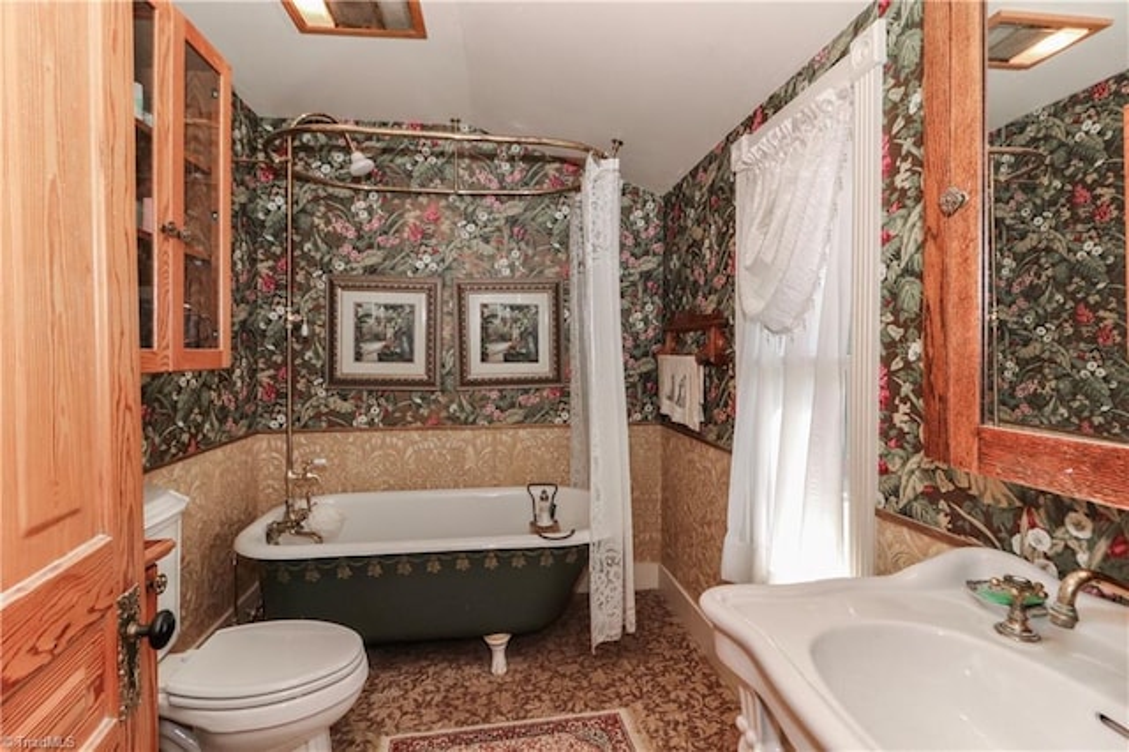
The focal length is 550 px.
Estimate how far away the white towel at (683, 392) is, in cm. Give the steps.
Endpoints: (690, 354), (690, 429)
Real size ≈ 37.5 cm
Apparent size = 429 - 354 = 75 px
Depth = focal length · real size / apparent size = 550 · 37.5 / 75 = 275.0 cm
